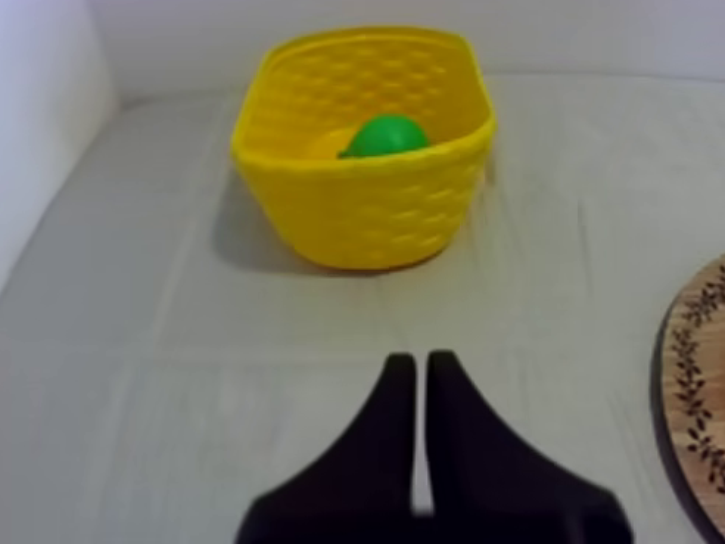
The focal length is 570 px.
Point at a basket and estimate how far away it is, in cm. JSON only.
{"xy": [369, 211], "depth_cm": 39.5}
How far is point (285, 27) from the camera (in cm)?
64.5
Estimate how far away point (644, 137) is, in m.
0.574
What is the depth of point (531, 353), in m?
0.400
